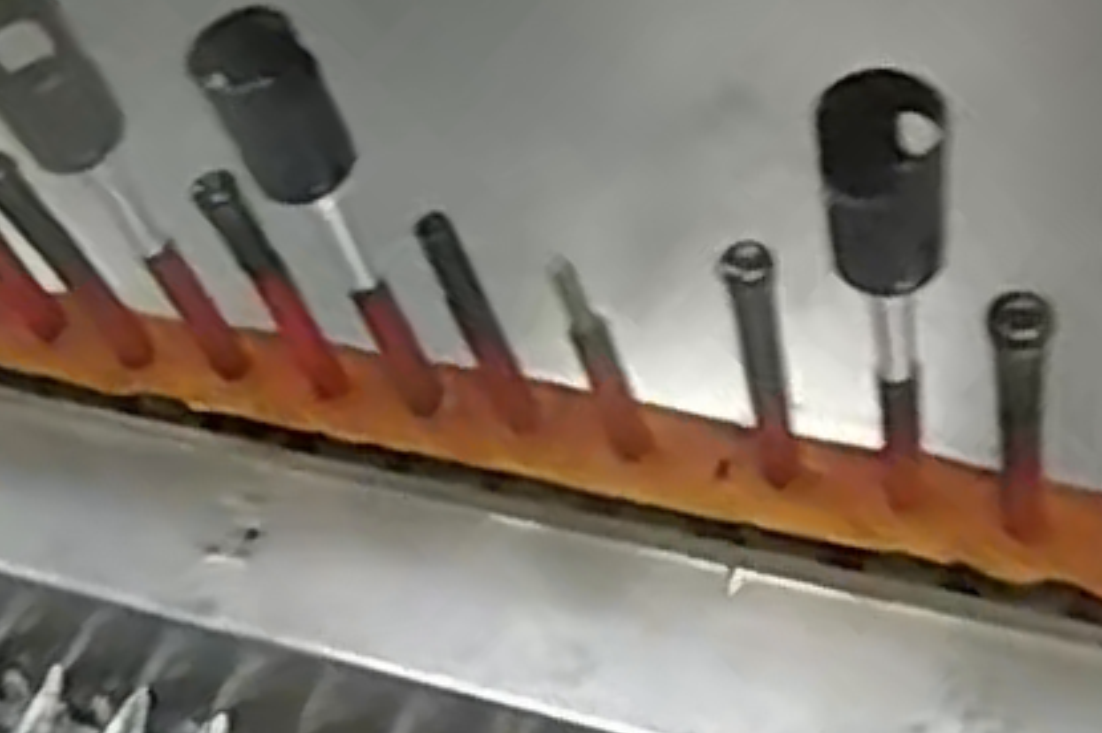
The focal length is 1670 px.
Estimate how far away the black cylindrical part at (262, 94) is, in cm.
62.8
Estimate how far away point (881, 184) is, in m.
0.527
